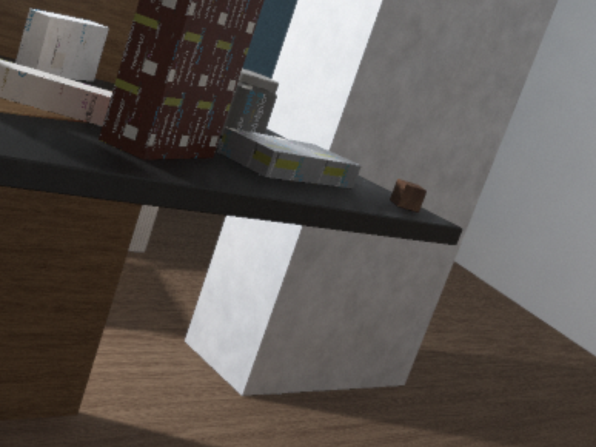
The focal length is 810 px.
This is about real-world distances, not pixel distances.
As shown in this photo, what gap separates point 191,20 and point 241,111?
31.9cm

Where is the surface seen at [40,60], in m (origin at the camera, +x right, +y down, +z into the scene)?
(-0.368, -0.232, 1.152)

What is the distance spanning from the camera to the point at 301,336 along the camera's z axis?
7.741ft

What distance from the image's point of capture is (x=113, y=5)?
1.58 meters

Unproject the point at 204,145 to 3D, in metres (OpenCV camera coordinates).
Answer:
(-0.115, -0.095, 0.984)

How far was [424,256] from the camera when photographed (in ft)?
8.46

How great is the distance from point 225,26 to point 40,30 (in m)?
0.36

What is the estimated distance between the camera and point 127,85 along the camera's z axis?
0.87m

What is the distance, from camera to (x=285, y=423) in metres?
2.24

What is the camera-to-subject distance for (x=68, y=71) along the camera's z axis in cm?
123.2

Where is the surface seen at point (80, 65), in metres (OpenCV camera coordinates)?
(-0.339, -0.247, 1.258)

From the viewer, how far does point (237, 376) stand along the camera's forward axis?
2.32m

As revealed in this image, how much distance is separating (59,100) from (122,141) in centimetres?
11.8

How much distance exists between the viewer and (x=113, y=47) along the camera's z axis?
5.293 ft

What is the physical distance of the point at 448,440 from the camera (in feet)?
8.19

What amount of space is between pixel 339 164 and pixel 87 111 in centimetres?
35.0
